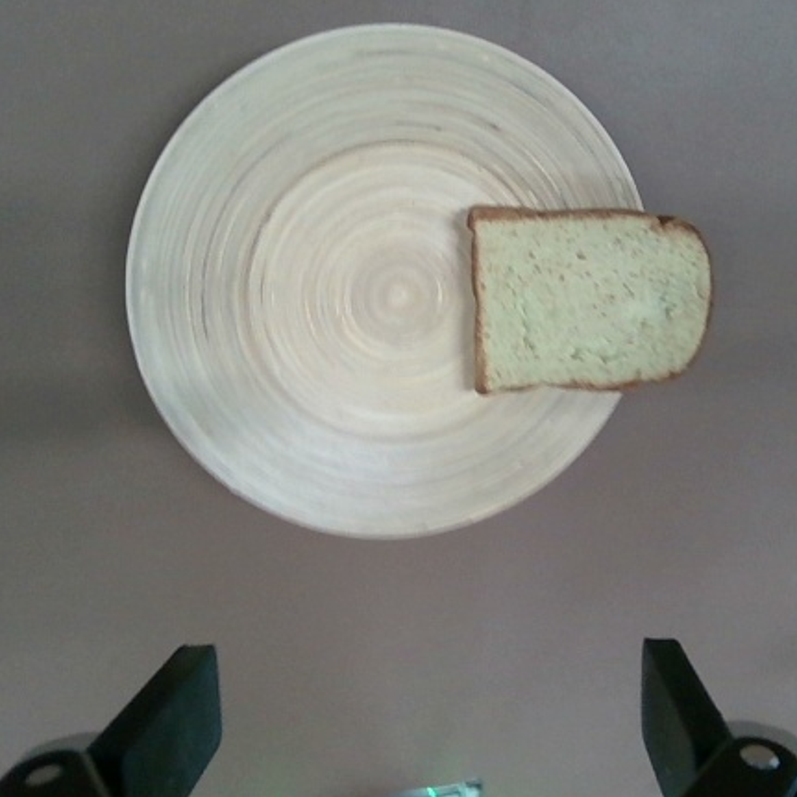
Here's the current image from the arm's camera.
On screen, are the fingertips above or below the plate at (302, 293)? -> In the 2D image, the fingertips are below the plate at (302, 293).
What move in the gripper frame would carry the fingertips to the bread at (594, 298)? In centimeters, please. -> It's 8 centimeters right, 9 centimeters up and 27 centimeters forward in the gripper's frame.
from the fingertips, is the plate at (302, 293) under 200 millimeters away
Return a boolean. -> False
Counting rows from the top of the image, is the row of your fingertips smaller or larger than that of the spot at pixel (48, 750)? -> The row number is smaller for the fingertips.
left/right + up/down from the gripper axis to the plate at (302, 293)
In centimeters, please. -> The alignment correction needed for the plate at (302, 293) in the gripper frame is 10 centimeters left and 9 centimeters up.
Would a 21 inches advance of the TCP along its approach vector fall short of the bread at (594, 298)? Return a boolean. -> False
